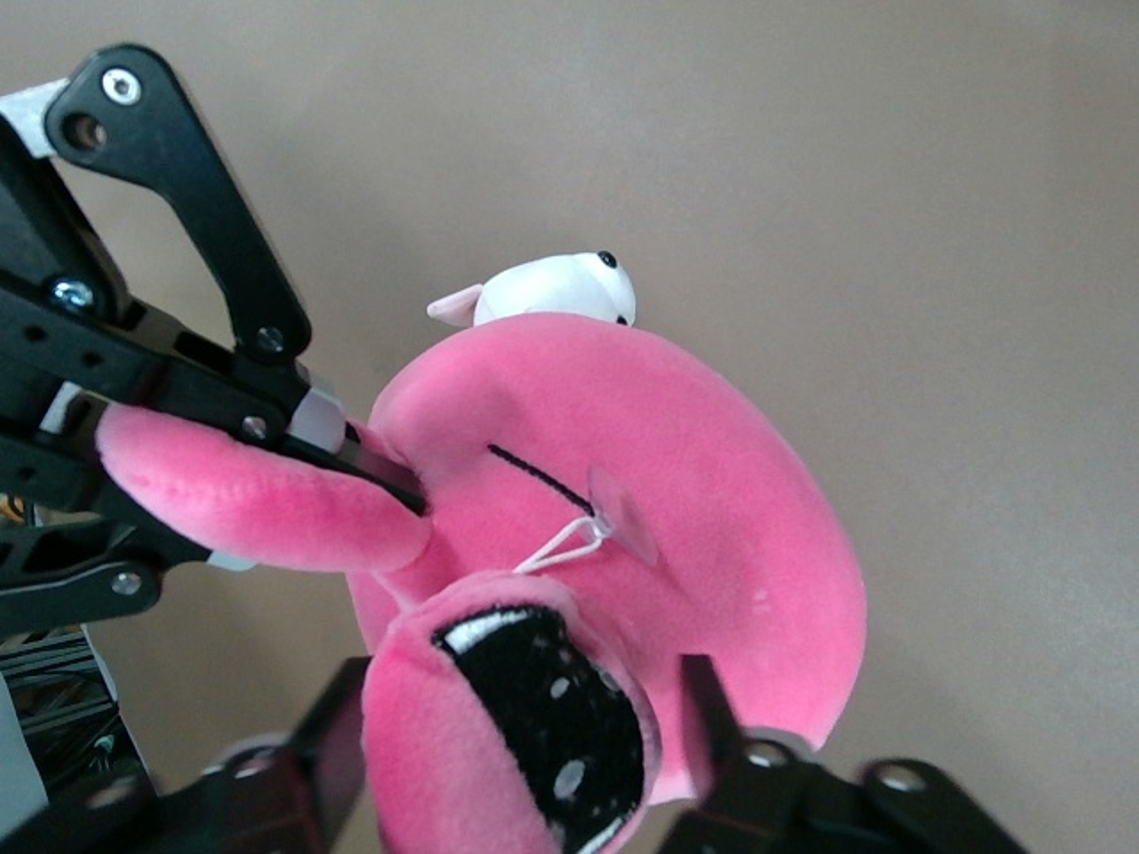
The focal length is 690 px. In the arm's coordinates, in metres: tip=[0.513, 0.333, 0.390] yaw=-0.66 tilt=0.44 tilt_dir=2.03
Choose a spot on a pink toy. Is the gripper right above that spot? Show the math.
Pink toy: at (524, 733)
Going straight down, the gripper lands at: (528, 680)
Gap right in the picture ≈ 0.013 m
Gap up in the picture ≈ -0.001 m
Picture right, in the arm's axes = (cos(yaw), sin(yaw)) = (cos(-0.66), sin(-0.66)) = (0.790, -0.613)
Picture up, in the arm's axes = (-sin(yaw), cos(yaw)) = (0.613, 0.790)
Move = gap right × picture right + gap up × picture up = 0.013 × (0.790, -0.613) + (-0.001) × (0.613, 0.790) = (0.010, -0.009) m
Goal = tip + move = (0.513, 0.333) + (0.010, -0.009) = (0.523, 0.324) m
Length of the move = √(0.010² + (-0.009)²) = 0.013 m
Lined up (within 0.02 m)? 0.013 < 0.02, so yes
